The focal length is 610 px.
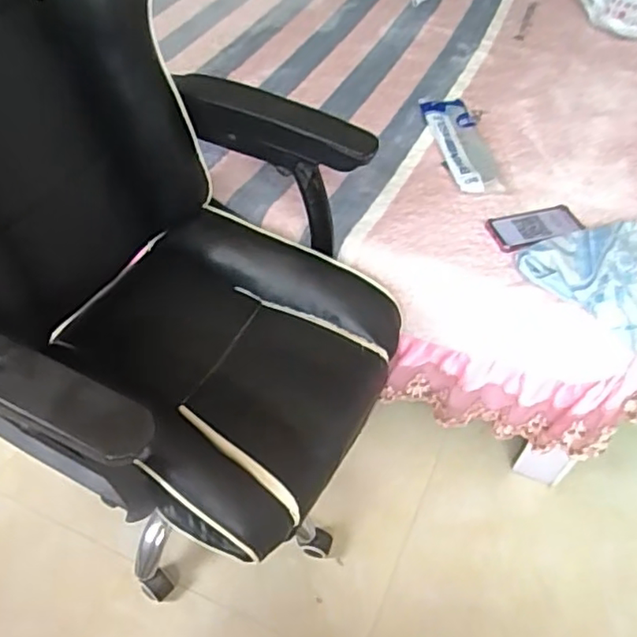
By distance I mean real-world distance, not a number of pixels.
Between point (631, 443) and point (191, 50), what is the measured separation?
142.2cm

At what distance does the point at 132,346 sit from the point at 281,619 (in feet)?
1.974

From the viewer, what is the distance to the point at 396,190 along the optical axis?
1198mm

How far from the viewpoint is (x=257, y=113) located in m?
0.907

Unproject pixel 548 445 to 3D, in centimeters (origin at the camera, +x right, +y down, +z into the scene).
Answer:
(43.4, 24.1, 113.0)

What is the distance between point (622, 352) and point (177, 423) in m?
0.702

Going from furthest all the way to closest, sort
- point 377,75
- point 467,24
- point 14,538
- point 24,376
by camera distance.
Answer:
point 467,24 → point 377,75 → point 14,538 → point 24,376

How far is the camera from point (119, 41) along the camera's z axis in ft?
2.733

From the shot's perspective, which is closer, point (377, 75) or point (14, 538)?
point (14, 538)

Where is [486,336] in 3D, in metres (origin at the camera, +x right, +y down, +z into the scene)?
(0.296, 0.032, 1.071)

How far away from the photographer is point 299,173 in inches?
37.95

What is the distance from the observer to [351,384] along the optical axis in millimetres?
893

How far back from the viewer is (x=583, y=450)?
1.072 meters

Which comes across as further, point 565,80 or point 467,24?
point 467,24

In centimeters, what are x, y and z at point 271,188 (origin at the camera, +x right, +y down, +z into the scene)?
(-8.7, -24.2, 115.5)

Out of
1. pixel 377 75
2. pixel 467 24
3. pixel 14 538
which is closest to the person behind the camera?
pixel 14 538

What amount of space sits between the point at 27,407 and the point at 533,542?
99.6cm

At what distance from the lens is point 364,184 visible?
119.6cm

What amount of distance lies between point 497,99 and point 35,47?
40.93 inches

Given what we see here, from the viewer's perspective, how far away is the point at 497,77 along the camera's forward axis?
1.525m

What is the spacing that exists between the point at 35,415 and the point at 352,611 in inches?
30.75

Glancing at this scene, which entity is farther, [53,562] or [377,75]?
[377,75]

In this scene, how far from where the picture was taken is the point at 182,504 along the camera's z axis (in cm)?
72.5
